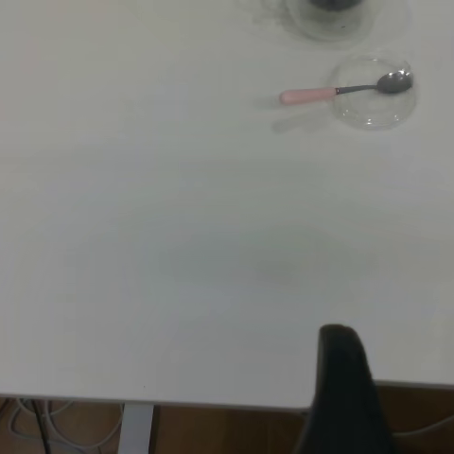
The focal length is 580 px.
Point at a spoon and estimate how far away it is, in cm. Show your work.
Pixel: (393, 82)
Endpoints: (282, 102), (412, 79)
Span in the image = sqrt((412 - 282)**2 + (102 - 79)**2) = 132 px
Physical span ~ 13.4 cm
Depth = focal length * physical span / span in the image = 580 * 13.4 / 132 = 58.9 cm
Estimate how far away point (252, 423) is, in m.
1.23
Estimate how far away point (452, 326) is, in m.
0.47
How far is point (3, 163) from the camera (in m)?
0.55
